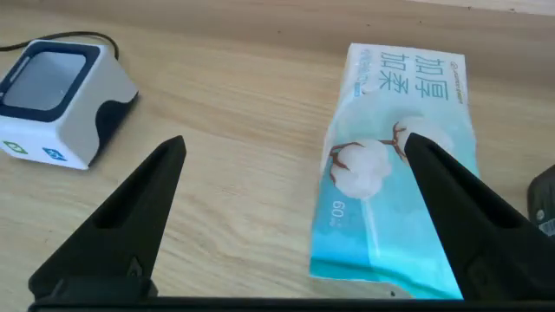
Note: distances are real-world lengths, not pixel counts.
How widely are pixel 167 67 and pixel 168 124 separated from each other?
101 millimetres

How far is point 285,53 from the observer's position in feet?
1.23

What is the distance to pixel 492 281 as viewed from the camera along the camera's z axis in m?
0.07

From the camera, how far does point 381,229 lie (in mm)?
178

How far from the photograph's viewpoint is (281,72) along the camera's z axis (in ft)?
1.17

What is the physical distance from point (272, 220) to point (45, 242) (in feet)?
0.66

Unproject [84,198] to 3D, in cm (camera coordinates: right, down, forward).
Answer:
(-18.4, 4.0, 27.0)

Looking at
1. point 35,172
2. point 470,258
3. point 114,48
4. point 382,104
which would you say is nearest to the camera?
point 470,258

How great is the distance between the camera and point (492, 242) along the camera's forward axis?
0.07 m

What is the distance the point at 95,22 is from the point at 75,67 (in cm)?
22.2

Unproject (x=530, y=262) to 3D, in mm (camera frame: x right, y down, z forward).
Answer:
(58, 24, 66)

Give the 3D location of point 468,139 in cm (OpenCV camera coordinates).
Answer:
(14.8, -1.3, 22.0)

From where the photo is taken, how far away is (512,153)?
0.28 m

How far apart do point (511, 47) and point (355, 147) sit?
12.35 inches

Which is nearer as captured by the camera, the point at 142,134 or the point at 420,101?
the point at 420,101

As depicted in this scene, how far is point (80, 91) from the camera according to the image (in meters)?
0.26

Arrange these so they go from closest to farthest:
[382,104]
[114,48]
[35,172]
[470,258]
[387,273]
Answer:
[470,258] → [387,273] → [382,104] → [35,172] → [114,48]

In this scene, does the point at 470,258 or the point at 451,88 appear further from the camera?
the point at 451,88

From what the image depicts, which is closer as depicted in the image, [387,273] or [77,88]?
[387,273]

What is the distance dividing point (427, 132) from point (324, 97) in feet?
0.45

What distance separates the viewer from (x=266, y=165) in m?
0.28

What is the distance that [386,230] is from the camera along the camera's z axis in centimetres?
17.7

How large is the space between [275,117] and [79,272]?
0.871 ft
